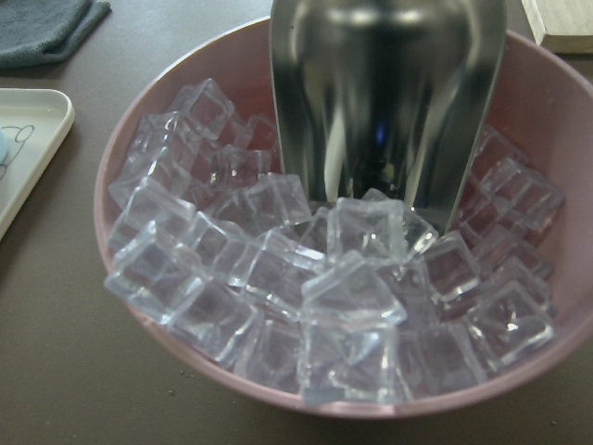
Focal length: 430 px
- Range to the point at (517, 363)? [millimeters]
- It's roughly 125 millimeters from the lens.
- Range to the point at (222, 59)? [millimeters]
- It's roughly 221 millimeters from the lens.
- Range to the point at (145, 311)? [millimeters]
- It's roughly 131 millimeters from the lens.
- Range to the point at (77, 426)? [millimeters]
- It's roughly 213 millimeters from the lens.
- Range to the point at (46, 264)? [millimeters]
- It's roughly 269 millimeters from the lens.
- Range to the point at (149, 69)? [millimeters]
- It's roughly 371 millimeters from the lens.
